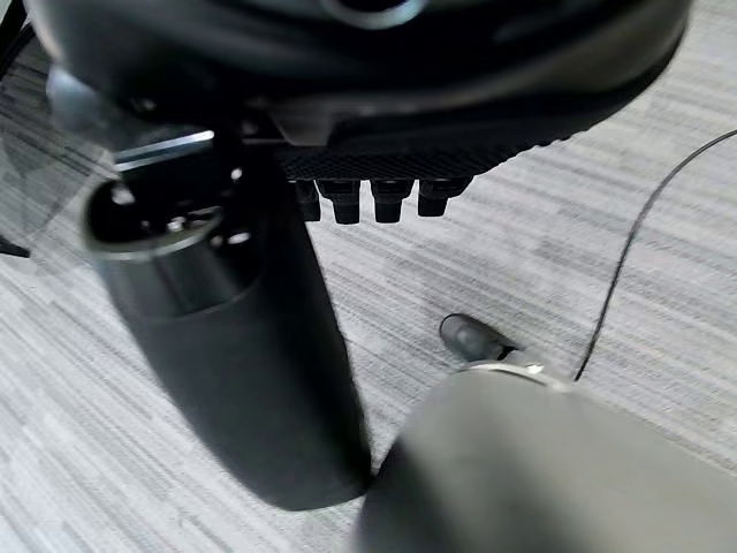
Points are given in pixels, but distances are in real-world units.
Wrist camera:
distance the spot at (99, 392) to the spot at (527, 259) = 99.8 centimeters
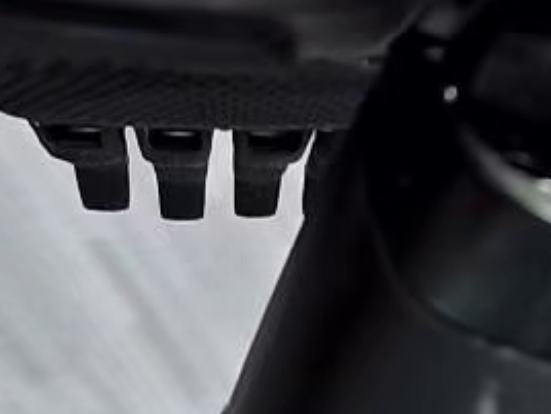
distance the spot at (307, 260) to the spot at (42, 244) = 90.6 centimeters
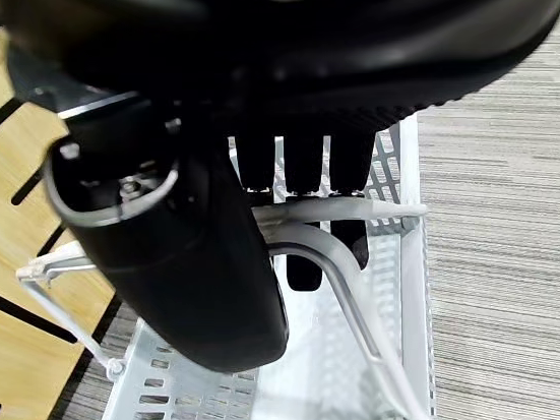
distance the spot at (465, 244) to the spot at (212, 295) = 77.9 centimeters
